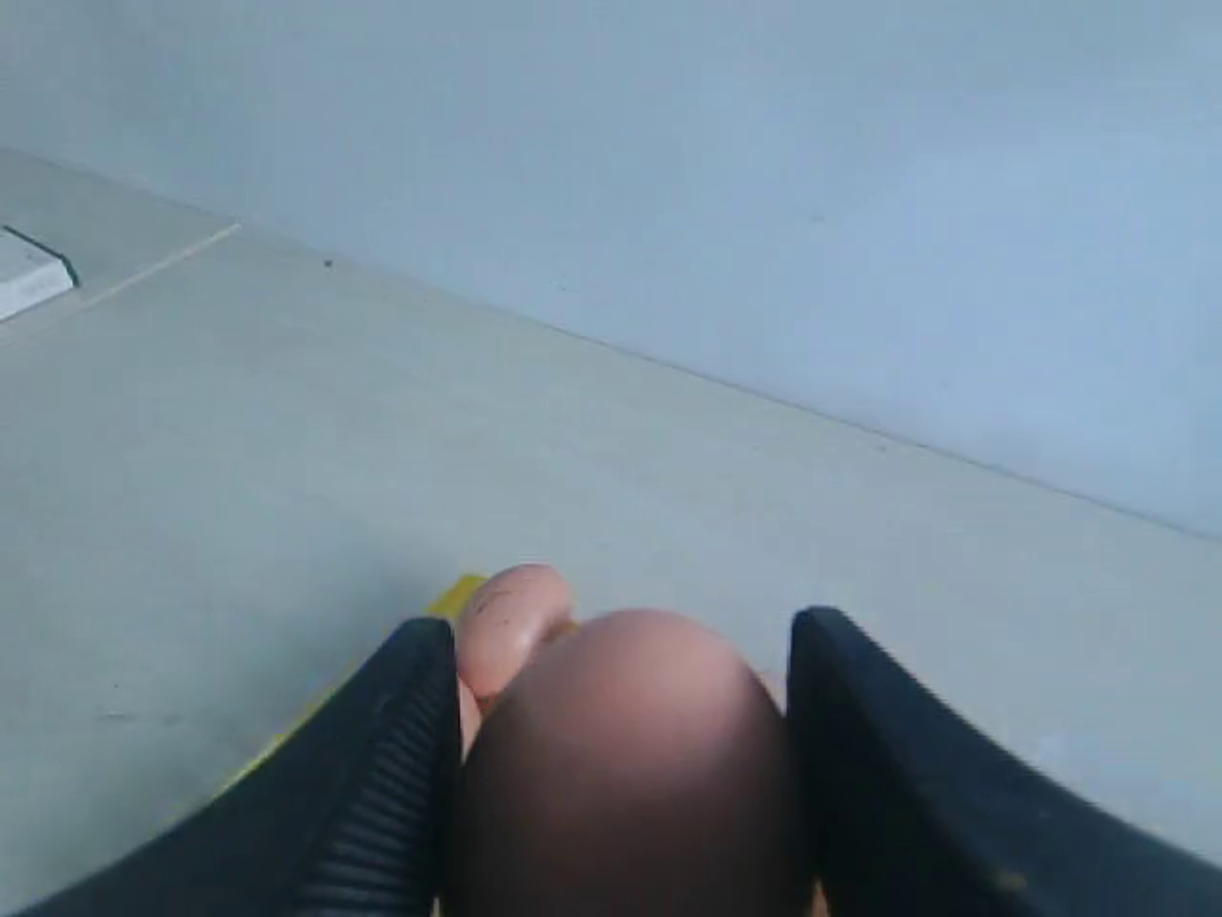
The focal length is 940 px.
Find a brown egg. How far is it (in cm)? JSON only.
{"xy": [631, 778], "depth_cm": 9.5}
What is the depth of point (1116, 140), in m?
0.382
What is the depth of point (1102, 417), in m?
0.457
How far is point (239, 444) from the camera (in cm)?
56.9
